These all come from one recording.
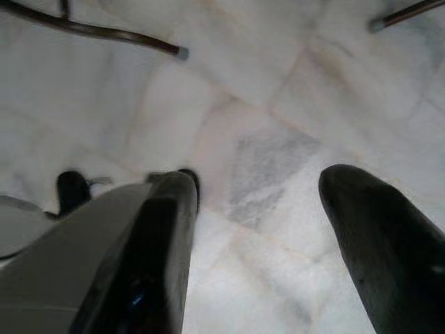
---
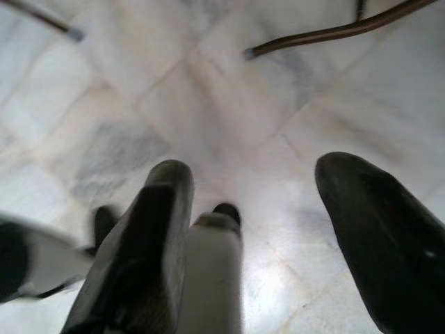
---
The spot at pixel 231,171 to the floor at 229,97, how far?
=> 16.8 centimeters.
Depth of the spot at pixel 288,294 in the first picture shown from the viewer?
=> 63.3 centimeters.
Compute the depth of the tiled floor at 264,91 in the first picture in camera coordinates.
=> 62.0 centimeters.
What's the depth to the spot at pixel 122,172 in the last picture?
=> 65.5 centimeters.
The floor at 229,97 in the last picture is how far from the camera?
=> 64.0 centimeters.
